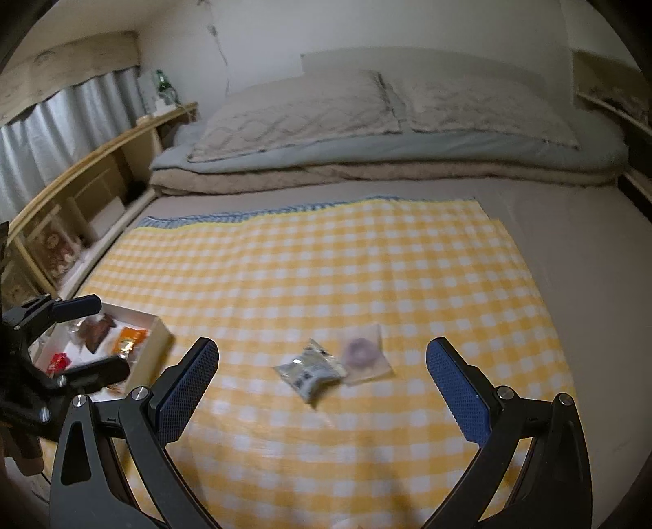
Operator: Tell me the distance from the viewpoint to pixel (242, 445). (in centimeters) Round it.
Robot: 22cm
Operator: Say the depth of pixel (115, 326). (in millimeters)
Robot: 352mm
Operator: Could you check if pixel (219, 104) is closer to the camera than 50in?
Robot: yes
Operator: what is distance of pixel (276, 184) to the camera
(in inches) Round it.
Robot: 27in
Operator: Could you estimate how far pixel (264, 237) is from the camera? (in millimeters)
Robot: 482mm
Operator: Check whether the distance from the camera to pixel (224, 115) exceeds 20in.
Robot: yes
